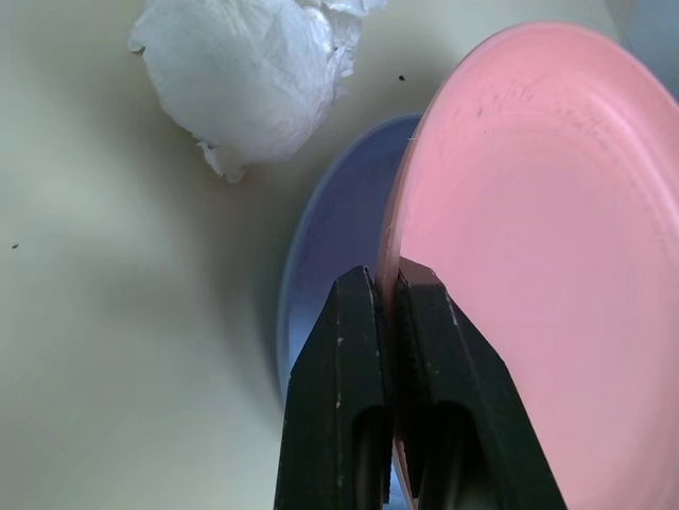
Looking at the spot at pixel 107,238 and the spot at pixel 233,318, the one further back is the spot at pixel 233,318.
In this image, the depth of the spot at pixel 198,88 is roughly 5.4 inches.
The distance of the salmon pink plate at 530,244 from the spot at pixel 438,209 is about 1.9 inches.
